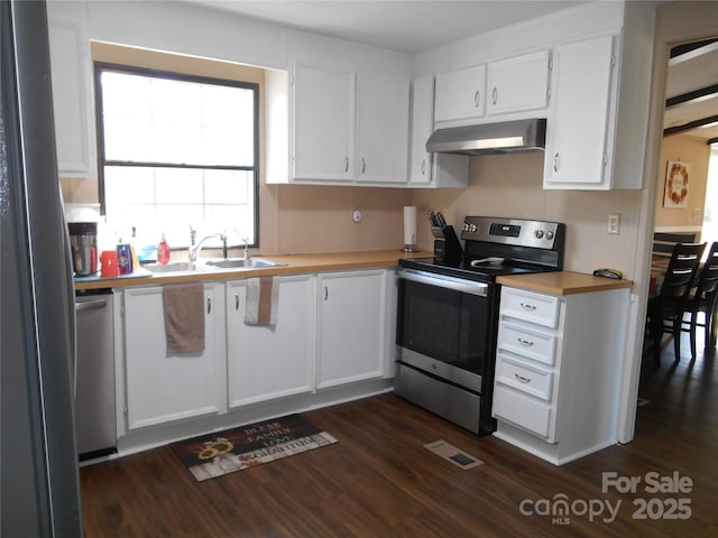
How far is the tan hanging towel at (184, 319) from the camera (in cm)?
291.6
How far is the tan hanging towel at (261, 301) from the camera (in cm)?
318.2
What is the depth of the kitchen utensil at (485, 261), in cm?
359.6
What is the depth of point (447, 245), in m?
3.830
